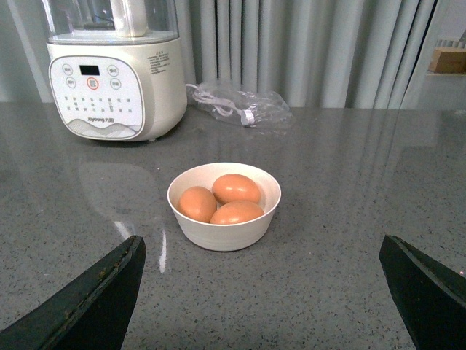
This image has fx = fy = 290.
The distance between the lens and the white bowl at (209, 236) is 27.0 cm.
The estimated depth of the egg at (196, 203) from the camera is 29.1 cm.
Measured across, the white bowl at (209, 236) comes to 10.6 cm.
